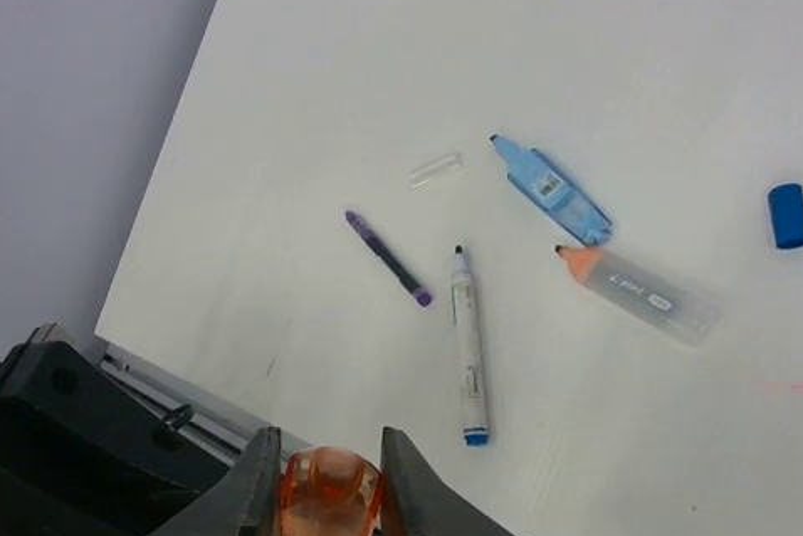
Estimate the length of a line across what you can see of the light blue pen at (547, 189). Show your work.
Real size ≈ 2.5 cm
Opposite edges: (534, 204), (563, 173)
Size in pixels = √((563 − 534)² + (204 − 173)²) = 42 px
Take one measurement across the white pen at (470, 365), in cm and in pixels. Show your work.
Real size ≈ 13.8 cm
Opposite edges: (461, 245), (476, 445)
Size in pixels = √((476 − 461)² + (445 − 245)²) = 201 px
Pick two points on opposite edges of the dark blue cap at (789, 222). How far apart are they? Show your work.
Real size ≈ 3.3 cm
Opposite edges: (783, 185), (794, 247)
Size in pixels = √((794 − 783)² + (247 − 185)²) = 63 px
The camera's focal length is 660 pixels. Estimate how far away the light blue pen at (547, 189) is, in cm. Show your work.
Distance = focal length × real size ÷ size in pixels = 660 × 2.5 ÷ 42 = 39.3 cm
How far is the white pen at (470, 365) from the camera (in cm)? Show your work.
Distance = focal length × real size ÷ size in pixels = 660 × 13.8 ÷ 201 = 45.3 cm
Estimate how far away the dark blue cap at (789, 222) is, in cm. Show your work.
Distance = focal length × real size ÷ size in pixels = 660 × 3.3 ÷ 63 = 34.6 cm
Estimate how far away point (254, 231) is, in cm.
59.4
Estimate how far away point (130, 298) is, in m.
0.693
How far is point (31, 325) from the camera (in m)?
0.714
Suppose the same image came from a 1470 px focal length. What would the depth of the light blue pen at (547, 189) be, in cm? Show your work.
Distance = focal length × real size ÷ size in pixels = 1470 × 2.5 ÷ 42 = 87.5 cm
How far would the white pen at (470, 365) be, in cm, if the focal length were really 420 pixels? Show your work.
Distance = focal length × real size ÷ size in pixels = 420 × 13.8 ÷ 201 = 28.8 cm
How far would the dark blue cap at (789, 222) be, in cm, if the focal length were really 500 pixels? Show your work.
Distance = focal length × real size ÷ size in pixels = 500 × 3.3 ÷ 63 = 26.2 cm
